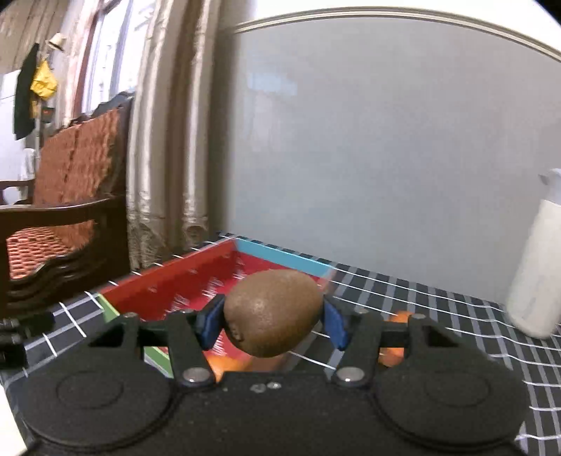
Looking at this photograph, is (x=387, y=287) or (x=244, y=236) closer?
(x=387, y=287)

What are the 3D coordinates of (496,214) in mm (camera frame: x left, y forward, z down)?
(-403, 347, -41)

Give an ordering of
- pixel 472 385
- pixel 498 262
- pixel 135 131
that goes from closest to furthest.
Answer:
pixel 472 385 < pixel 498 262 < pixel 135 131

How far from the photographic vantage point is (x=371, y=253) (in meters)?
0.490

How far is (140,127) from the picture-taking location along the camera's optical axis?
523mm

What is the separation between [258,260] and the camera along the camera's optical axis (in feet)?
1.280

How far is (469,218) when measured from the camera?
378 mm

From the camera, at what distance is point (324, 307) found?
12.3 cm

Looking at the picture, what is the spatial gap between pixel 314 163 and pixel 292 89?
17.3cm

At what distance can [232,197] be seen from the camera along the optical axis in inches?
25.09

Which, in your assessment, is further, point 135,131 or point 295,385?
point 135,131

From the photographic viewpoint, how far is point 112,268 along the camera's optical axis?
65.6 cm

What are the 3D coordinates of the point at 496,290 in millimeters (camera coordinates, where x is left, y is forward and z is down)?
(-431, 364, 103)

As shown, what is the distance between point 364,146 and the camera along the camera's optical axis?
0.453 m

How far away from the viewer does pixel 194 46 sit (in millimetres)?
493

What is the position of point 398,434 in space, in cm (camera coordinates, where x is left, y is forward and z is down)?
(-2.4, 3.5, 3.8)

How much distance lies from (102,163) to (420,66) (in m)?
0.850

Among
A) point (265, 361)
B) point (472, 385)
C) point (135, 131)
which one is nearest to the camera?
point (472, 385)

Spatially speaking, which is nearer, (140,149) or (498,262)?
(498,262)

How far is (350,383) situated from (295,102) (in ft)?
1.801

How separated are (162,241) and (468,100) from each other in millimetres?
727

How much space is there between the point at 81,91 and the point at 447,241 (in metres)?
2.102

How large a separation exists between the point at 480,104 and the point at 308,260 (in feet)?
1.398
